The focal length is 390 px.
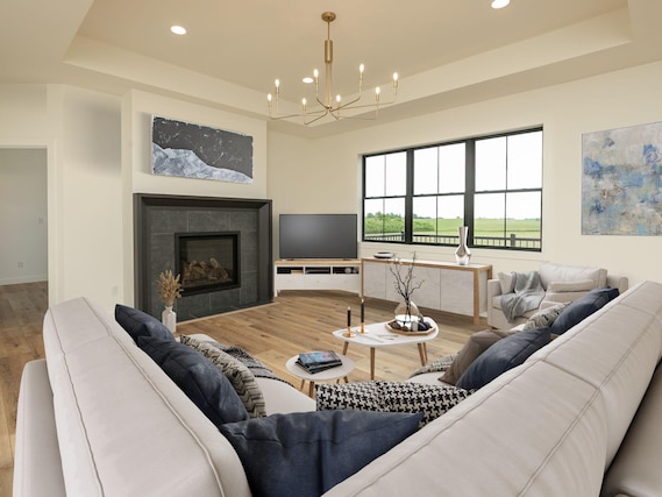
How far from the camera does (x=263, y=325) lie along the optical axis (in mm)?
4493

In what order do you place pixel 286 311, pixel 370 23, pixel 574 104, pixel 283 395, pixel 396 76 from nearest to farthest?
pixel 283 395 < pixel 396 76 < pixel 370 23 < pixel 574 104 < pixel 286 311

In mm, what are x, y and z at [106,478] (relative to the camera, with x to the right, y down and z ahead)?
(-286, 293, 489)

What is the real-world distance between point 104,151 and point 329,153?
11.2 ft

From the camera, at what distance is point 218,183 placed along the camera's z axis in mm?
5243

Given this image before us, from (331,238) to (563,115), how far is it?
3315 millimetres

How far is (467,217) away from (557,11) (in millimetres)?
2425

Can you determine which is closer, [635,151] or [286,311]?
[635,151]

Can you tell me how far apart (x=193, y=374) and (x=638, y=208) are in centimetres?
431

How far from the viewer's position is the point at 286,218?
5988 millimetres

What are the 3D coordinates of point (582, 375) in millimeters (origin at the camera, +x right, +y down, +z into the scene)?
(553, 280, 876)

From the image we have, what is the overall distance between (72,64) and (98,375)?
3995mm

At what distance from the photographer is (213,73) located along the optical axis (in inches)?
184

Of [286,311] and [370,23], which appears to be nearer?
[370,23]

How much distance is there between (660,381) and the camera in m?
1.14

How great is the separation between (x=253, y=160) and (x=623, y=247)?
4490 millimetres

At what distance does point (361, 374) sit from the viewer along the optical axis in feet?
9.79

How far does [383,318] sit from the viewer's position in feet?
16.0

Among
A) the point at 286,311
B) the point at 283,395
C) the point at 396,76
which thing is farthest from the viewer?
the point at 286,311

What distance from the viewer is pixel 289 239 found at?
19.7 ft

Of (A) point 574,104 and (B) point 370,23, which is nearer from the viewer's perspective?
(B) point 370,23

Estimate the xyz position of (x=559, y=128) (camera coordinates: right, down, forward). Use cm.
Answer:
(242, -127, 422)

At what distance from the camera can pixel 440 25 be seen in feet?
11.5
